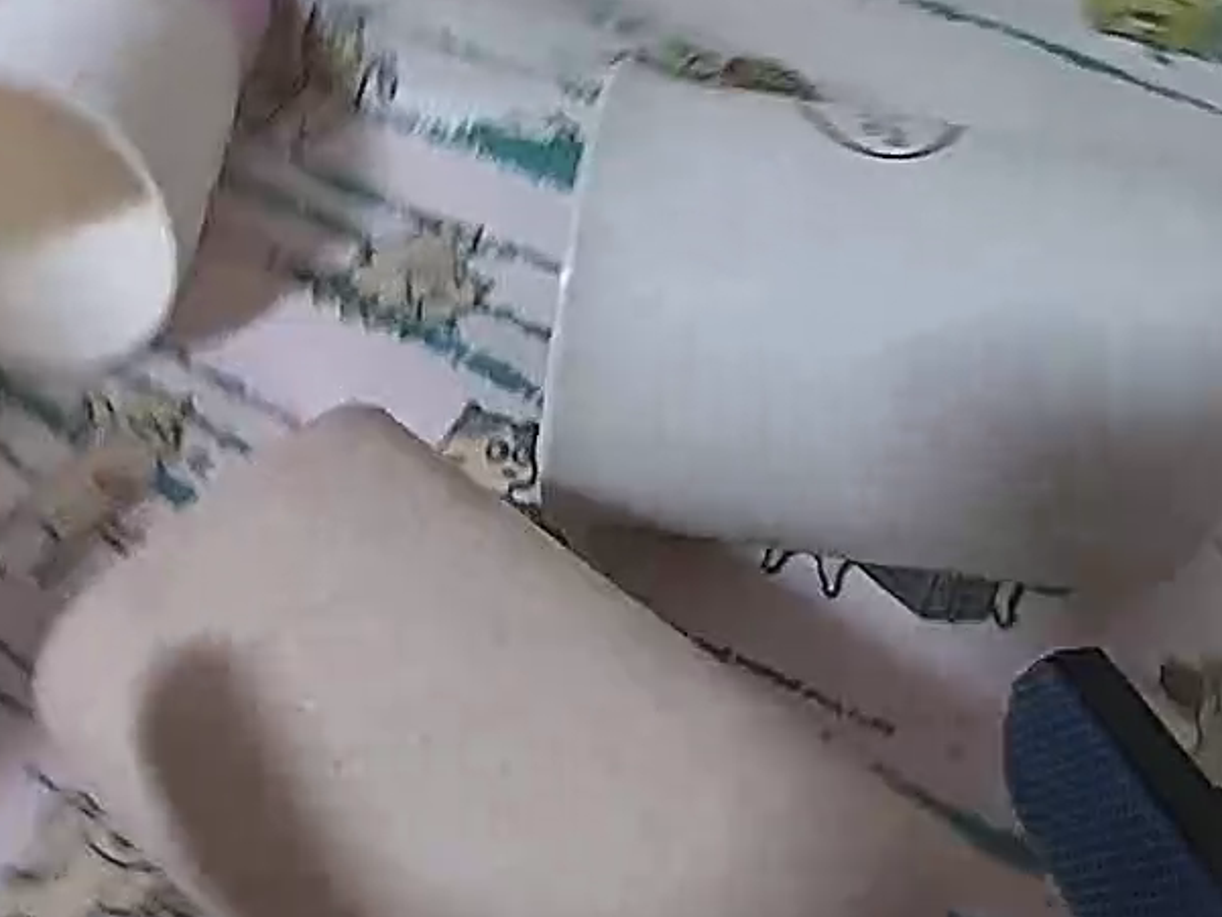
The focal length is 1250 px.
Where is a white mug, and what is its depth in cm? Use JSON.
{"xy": [836, 330], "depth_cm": 17.7}
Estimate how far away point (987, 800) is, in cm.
18.6
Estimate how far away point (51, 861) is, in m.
0.188
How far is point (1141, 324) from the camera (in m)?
0.170
